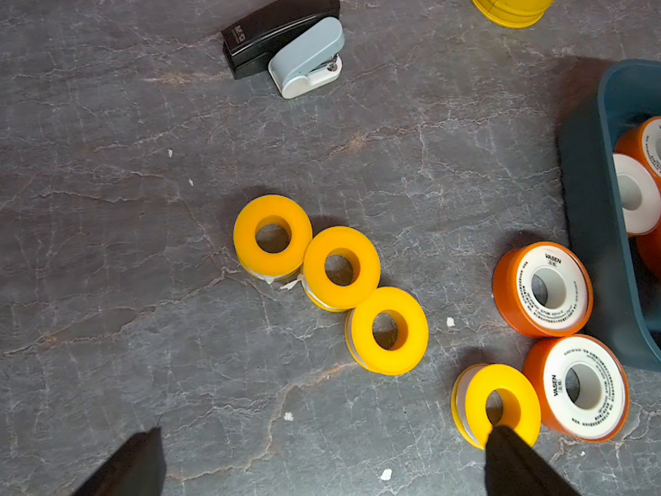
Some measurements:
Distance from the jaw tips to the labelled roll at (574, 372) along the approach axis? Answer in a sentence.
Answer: The fingertips would draw even with the labelled roll at (574, 372) after a forward move of 17.6 cm.
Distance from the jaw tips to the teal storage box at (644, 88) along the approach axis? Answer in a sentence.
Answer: The fingertips would draw even with the teal storage box at (644, 88) after a forward move of 30.8 cm.
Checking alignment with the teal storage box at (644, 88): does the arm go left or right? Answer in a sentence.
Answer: The side of the gripper that the teal storage box at (644, 88) is on is the right.
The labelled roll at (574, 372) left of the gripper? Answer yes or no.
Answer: No
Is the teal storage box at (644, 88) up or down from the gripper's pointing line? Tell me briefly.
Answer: Go up.
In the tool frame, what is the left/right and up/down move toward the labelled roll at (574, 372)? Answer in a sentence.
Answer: It's 20.8 cm to the right and 16.1 cm down in the gripper's frame.
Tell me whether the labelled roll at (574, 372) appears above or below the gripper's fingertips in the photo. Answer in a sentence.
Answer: In the photo, the labelled roll at (574, 372) is above the gripper's fingertips.
